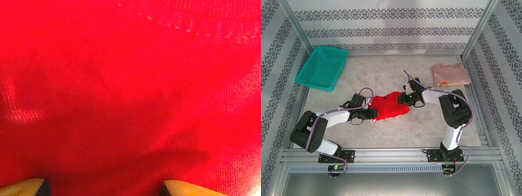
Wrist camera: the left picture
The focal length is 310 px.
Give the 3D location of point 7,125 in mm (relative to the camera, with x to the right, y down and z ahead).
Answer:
(-34, 8, 82)

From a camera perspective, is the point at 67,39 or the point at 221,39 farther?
the point at 221,39

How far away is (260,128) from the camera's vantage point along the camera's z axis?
0.118 meters

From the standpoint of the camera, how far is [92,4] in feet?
0.286

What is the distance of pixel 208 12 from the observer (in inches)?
4.17

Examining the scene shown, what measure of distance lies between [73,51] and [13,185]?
0.041m

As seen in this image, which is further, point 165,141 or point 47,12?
point 165,141

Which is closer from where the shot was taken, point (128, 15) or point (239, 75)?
point (128, 15)

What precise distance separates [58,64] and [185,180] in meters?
0.056

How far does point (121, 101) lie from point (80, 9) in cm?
3.0

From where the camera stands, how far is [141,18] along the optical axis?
0.094 m

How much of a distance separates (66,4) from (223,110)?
0.065 metres

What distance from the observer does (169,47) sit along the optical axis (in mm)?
100

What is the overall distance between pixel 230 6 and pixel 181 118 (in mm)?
44

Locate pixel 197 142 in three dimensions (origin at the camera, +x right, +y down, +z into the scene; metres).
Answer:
(0.023, 0.015, 0.107)

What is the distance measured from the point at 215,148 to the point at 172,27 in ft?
0.143

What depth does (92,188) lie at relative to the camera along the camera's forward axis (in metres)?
0.095

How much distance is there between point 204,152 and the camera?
10.7cm

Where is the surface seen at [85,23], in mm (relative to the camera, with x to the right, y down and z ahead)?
(-13, -21, 87)

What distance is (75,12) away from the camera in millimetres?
86

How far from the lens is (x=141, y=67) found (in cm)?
9.6
